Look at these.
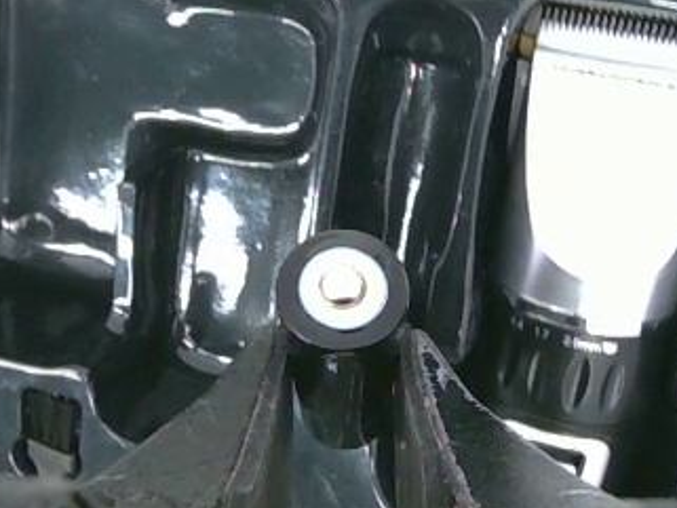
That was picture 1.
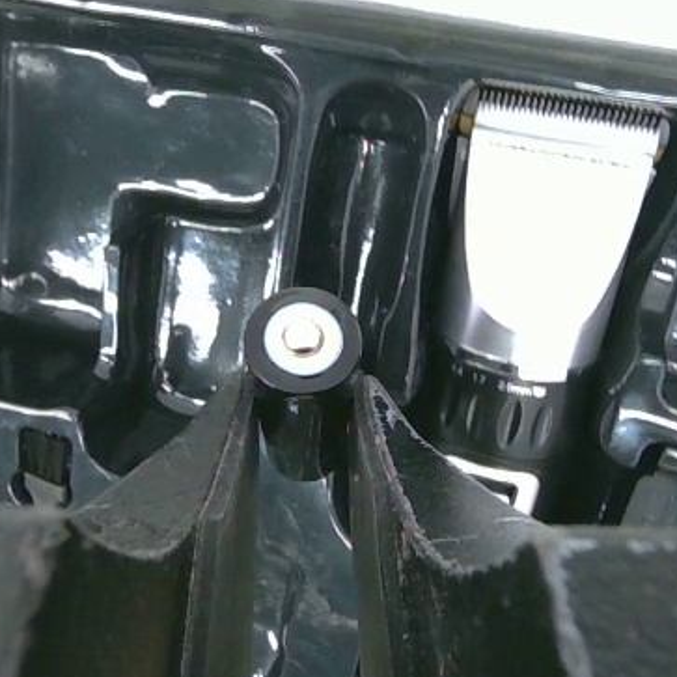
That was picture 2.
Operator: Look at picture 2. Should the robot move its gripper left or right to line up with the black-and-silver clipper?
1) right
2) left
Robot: 1
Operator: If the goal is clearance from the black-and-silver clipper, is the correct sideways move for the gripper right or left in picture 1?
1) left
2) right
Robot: 1
